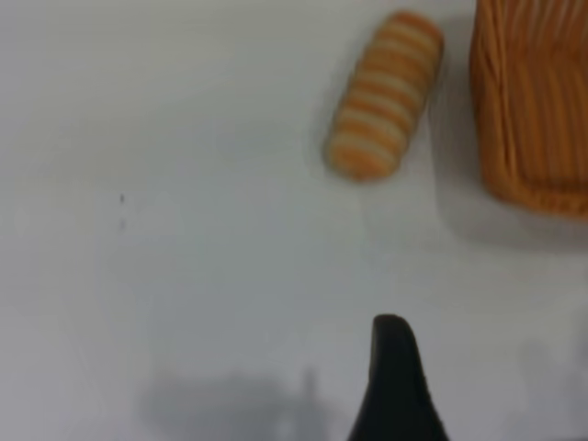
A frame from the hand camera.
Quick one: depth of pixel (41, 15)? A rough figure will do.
478 millimeters.
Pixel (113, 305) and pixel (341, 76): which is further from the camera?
Pixel (341, 76).
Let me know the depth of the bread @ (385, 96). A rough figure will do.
441 millimeters.
